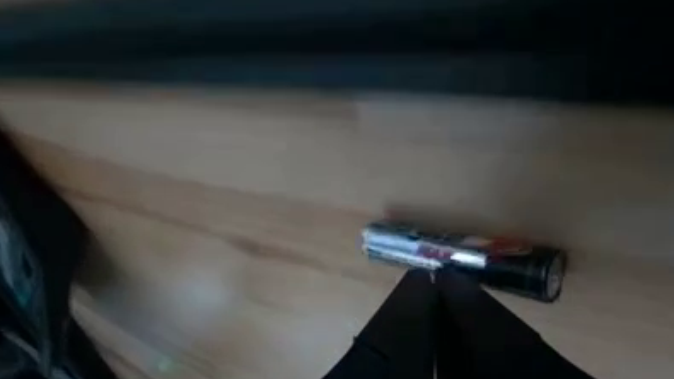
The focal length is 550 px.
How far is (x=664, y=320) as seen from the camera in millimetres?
92

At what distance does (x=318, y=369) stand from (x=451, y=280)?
0.12 metres

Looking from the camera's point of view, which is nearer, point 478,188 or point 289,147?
point 478,188

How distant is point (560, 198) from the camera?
3.64 inches

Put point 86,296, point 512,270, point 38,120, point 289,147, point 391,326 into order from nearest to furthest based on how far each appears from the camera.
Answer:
point 391,326 < point 512,270 < point 289,147 < point 38,120 < point 86,296

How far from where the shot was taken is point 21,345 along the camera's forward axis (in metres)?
0.59

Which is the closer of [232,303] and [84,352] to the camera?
[232,303]

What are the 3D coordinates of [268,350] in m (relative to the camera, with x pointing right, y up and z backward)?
(-0.027, -0.065, -0.226)

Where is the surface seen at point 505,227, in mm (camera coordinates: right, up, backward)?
(32, -7, -105)

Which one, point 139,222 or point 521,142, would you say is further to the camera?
point 139,222

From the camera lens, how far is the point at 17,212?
0.868 ft

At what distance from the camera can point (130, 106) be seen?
17.9cm

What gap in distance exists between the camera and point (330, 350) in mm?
188

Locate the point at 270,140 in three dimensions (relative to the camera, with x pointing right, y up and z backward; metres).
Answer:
(-0.016, 0.012, -0.139)

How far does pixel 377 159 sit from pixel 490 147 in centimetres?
2.8

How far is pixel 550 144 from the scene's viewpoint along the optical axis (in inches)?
3.46

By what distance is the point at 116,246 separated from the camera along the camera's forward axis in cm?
27.8

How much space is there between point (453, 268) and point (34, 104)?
204 millimetres

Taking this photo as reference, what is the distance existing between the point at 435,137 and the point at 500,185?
0.01m

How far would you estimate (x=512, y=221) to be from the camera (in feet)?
0.34

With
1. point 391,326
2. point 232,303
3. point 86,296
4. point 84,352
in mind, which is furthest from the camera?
point 84,352

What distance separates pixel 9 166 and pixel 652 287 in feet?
0.92

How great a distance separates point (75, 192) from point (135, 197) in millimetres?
63
